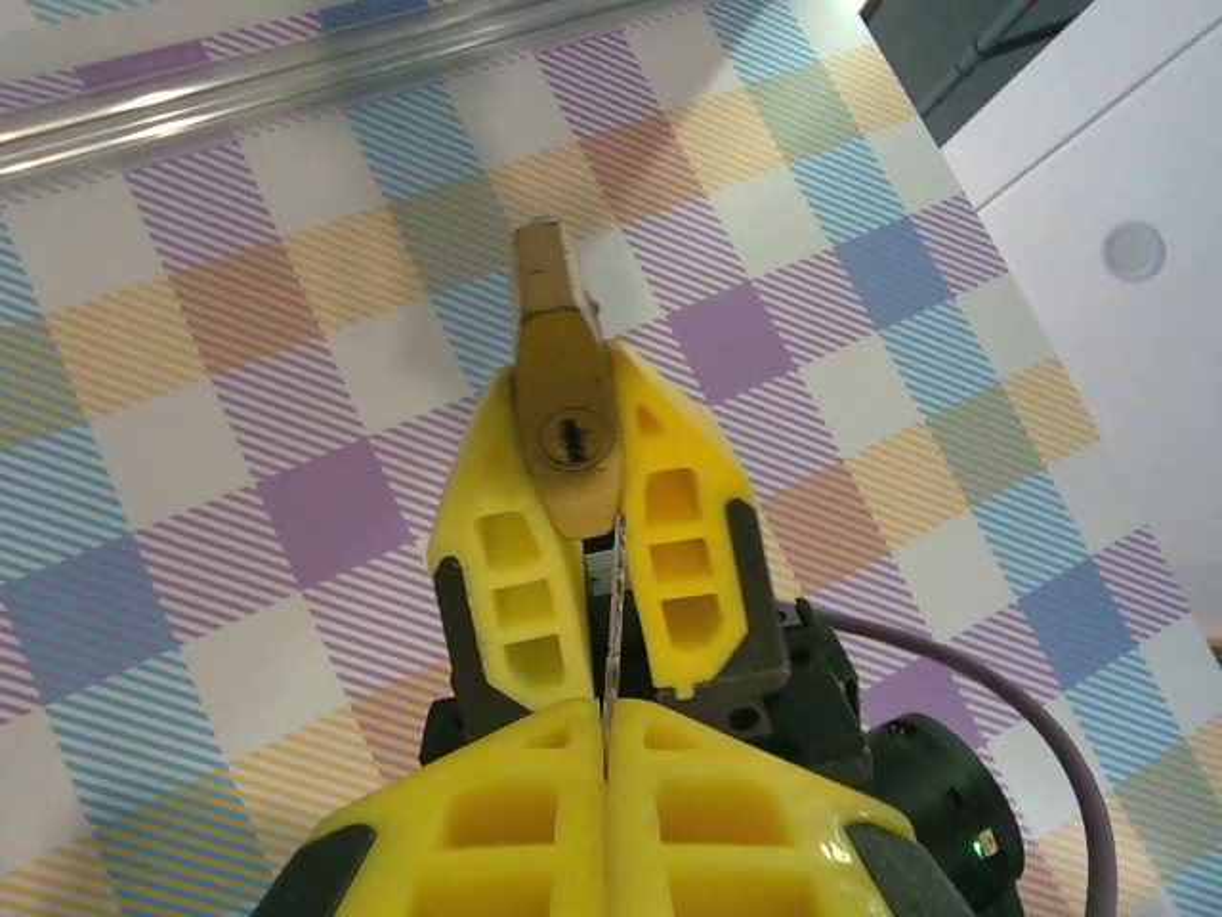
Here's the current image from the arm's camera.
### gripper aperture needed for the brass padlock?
0.016 metres

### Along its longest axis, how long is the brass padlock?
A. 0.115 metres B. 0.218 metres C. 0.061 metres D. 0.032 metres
C.

